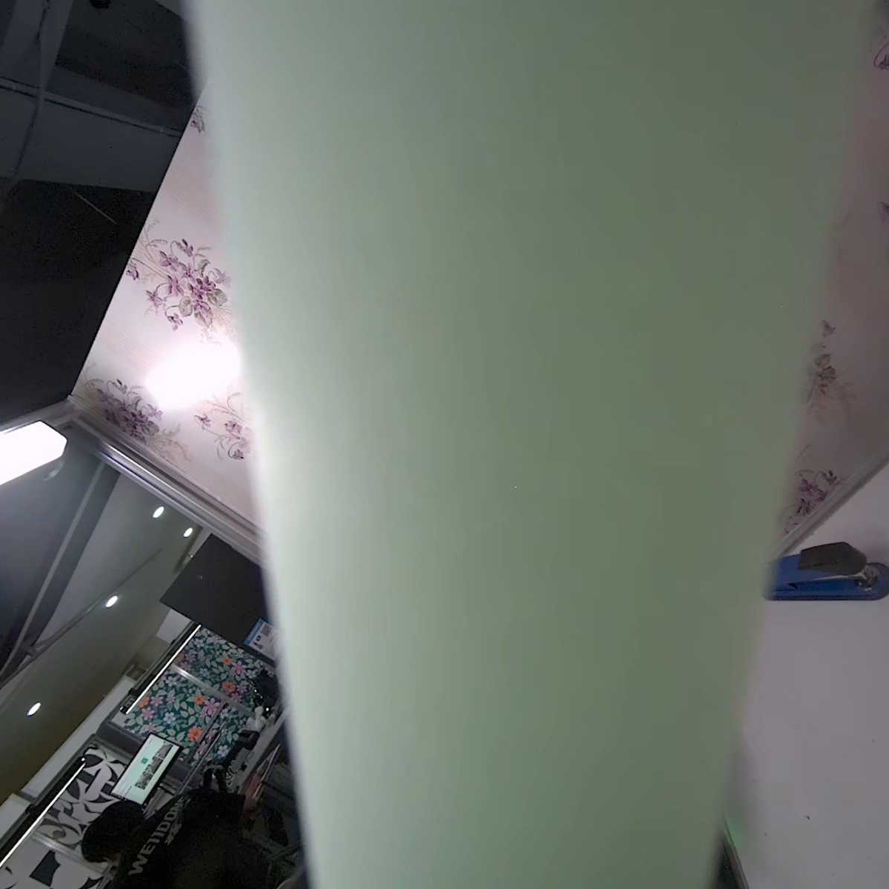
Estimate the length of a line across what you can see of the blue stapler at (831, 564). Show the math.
Physical span ≈ 6.6 cm
Opposite edges: (831, 544), (832, 599)
Apparent span = √((832 − 831)² + (599 − 544)²) = 55 px
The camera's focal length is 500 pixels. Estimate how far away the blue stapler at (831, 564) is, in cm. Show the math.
Depth = focal length × physical span ÷ apparent span = 500 × 6.6 ÷ 55 = 60.0 cm
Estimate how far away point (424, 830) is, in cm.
9.4
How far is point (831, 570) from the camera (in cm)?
55.9
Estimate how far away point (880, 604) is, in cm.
53.6
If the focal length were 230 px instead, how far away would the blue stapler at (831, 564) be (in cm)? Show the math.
Depth = focal length × physical span ÷ apparent span = 230 × 6.6 ÷ 55 = 27.6 cm
